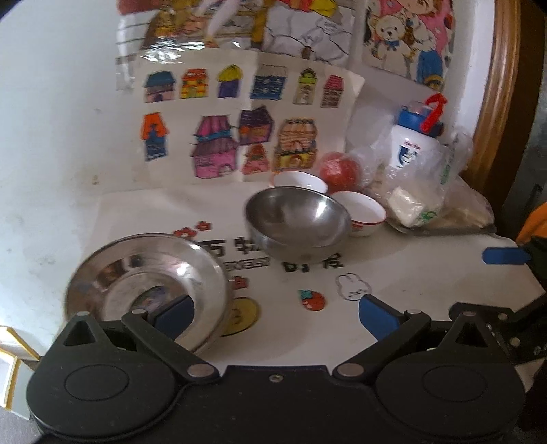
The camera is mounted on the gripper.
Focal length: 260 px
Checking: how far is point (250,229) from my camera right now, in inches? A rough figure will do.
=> roughly 10 inches
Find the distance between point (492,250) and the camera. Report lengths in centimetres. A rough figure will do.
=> roughly 20 centimetres
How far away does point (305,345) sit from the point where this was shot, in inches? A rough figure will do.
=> roughly 9 inches
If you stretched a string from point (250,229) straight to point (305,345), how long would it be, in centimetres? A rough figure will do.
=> roughly 13 centimetres
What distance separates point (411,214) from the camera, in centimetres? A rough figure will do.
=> roughly 34 centimetres
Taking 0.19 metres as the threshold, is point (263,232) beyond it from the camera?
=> yes
